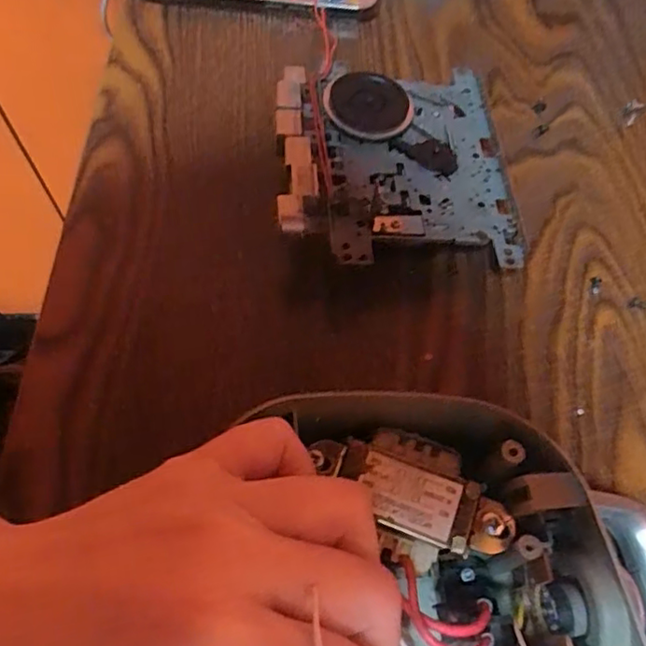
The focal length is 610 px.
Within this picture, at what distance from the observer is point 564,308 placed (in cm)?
25.8

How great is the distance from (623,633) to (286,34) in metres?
0.31

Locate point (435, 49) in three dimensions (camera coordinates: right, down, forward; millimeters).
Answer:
(61, -147, 331)

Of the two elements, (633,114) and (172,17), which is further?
(172,17)

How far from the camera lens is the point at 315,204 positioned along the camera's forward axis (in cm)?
24.9

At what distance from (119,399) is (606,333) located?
0.656 ft

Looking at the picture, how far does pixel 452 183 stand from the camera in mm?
262

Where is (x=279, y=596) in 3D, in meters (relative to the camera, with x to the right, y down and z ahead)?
(-0.009, 0.058, 0.129)

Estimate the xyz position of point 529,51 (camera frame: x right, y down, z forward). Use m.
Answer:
(0.110, -0.145, 0.327)

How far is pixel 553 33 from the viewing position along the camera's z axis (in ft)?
1.10

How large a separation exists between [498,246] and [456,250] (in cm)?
2.2

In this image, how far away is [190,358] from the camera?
0.26 m

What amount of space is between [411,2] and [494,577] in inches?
11.83

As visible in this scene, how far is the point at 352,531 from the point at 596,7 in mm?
335

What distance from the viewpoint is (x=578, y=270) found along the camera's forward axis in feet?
0.88

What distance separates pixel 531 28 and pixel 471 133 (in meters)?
0.11

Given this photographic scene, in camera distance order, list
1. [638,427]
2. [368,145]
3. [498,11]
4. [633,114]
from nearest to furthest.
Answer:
[638,427], [368,145], [633,114], [498,11]

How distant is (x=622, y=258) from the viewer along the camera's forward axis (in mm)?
270

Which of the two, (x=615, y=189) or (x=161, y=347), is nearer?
(x=161, y=347)

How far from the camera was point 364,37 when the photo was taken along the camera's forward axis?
33.0 cm

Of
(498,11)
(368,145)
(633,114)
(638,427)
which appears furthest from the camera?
(498,11)

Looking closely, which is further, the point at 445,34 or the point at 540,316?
the point at 445,34

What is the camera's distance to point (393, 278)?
269 millimetres
